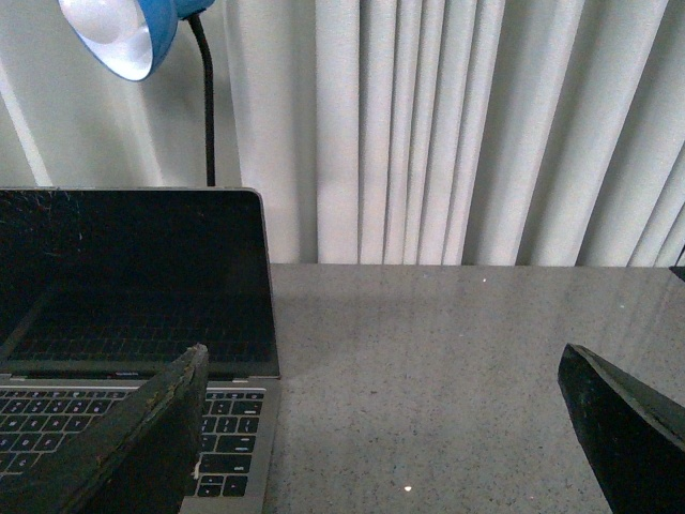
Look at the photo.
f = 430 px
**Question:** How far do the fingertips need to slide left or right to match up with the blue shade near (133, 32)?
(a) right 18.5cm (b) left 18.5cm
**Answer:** (b) left 18.5cm

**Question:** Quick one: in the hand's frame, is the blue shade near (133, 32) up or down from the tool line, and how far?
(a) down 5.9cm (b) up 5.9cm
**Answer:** (b) up 5.9cm

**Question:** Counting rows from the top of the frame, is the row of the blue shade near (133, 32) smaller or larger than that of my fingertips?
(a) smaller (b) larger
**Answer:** (a) smaller

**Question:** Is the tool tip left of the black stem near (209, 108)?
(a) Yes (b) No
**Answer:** (b) No

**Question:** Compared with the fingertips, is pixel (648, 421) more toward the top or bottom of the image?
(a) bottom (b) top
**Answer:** (a) bottom

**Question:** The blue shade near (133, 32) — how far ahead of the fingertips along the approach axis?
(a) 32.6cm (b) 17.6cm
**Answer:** (a) 32.6cm

